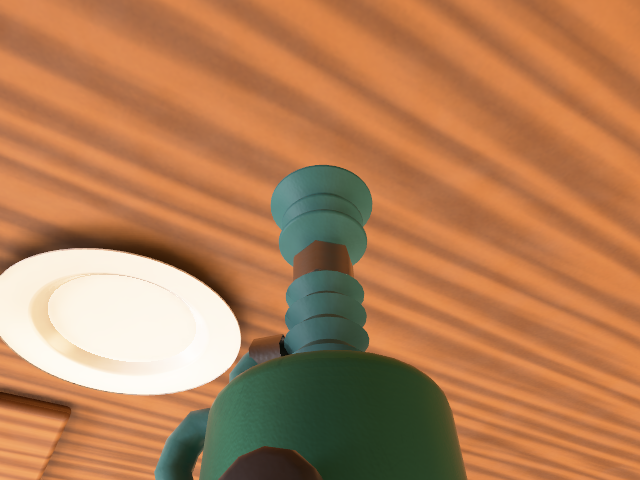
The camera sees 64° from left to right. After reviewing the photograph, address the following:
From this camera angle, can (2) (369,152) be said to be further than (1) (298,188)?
Yes

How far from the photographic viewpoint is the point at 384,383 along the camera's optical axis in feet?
0.226

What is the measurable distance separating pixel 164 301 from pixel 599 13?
1.510 ft

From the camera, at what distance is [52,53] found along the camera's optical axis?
35.7 centimetres

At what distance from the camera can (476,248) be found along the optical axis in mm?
501

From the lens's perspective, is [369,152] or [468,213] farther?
[468,213]

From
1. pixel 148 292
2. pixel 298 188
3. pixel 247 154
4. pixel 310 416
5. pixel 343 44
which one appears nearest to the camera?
pixel 310 416

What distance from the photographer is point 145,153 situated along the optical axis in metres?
0.416

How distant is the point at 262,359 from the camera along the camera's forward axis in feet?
0.308

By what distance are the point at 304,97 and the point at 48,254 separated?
0.279 meters

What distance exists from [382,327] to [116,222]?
1.016 ft

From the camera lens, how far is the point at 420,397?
7.1cm

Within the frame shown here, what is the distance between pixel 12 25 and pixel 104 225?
18.2 cm

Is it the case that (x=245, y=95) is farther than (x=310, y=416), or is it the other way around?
(x=245, y=95)

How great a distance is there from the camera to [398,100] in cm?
38.8

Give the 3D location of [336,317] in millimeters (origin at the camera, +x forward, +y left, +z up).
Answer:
(90, -3, -14)

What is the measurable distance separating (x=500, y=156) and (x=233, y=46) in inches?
9.17

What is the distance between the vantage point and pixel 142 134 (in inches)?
15.88

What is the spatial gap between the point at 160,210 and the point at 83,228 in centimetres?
7.8

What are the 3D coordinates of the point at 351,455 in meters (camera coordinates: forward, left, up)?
(0.061, -0.004, -0.026)

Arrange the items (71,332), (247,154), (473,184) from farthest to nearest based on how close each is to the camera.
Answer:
(71,332) > (473,184) > (247,154)

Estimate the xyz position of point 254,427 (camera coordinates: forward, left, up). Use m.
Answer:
(0.066, 0.009, -0.024)

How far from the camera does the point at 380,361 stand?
2.82 inches
